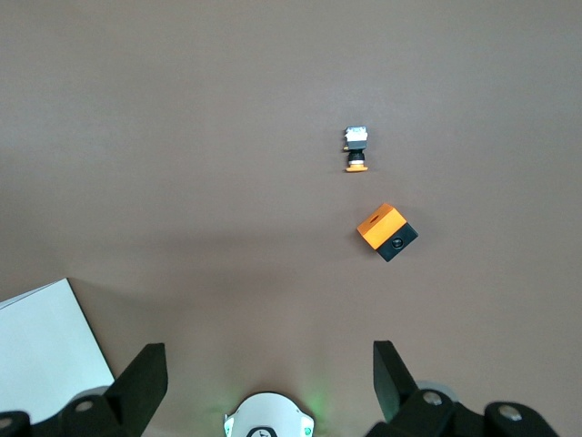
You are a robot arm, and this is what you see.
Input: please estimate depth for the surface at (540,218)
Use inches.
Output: It's 25.8 inches away.
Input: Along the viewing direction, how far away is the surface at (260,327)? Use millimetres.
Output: Approximately 710 millimetres.
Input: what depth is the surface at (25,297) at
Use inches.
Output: About 24.5 inches from the camera.
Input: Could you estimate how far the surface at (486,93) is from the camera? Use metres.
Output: Depth: 0.620 metres.
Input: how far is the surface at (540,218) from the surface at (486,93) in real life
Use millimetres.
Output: approx 254 millimetres
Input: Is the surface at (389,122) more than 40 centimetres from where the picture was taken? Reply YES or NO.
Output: YES
